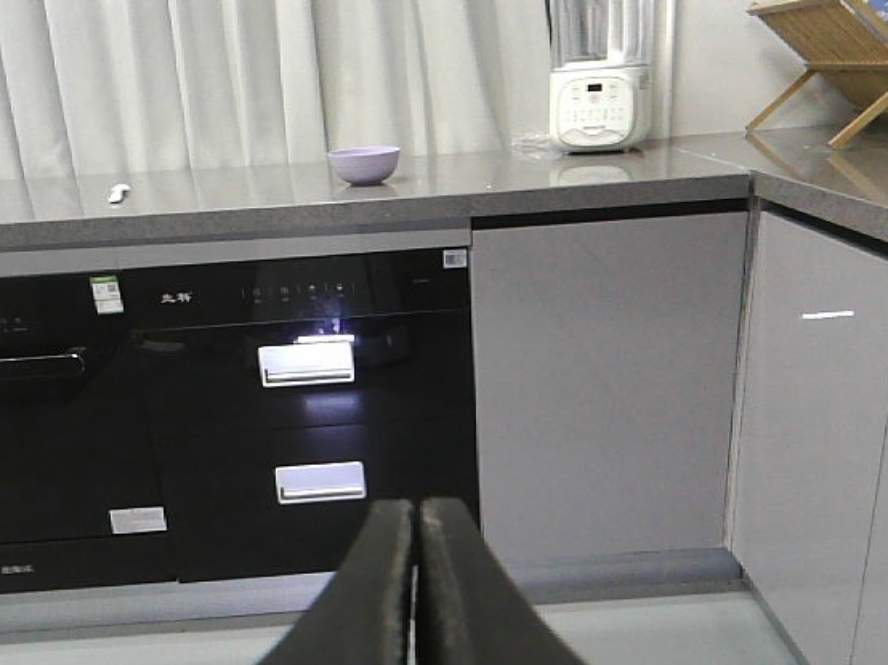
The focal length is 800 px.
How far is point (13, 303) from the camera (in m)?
1.34
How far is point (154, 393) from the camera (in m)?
1.40
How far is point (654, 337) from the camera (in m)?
1.38
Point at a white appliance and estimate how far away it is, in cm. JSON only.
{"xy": [601, 106], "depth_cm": 157.9}
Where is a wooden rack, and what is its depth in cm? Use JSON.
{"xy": [853, 55], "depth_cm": 149.7}
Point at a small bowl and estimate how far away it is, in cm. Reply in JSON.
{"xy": [366, 162], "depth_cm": 138.5}
